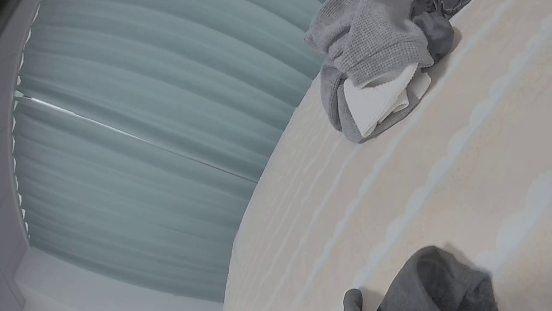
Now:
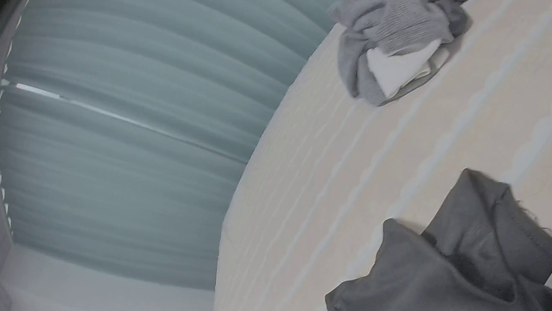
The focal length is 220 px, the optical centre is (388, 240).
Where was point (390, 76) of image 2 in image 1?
[364, 111]
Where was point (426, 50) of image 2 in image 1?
[401, 78]
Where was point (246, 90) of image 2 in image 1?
[254, 111]
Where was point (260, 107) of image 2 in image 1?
[269, 128]
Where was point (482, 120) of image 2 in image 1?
[463, 172]
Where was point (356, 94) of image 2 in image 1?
[339, 128]
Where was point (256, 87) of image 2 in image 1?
[264, 108]
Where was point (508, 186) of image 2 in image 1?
[487, 276]
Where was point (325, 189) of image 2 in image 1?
[306, 234]
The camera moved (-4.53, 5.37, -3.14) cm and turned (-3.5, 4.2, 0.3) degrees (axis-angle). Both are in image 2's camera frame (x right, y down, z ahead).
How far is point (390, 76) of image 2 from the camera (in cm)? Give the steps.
Same point in image 1: (364, 111)
Lens distortion: too large to triangulate
Depth ≈ 24.2 cm
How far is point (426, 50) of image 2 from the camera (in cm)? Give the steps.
Same point in image 1: (401, 78)
Lens distortion: too large to triangulate
Depth ≈ 20.4 cm
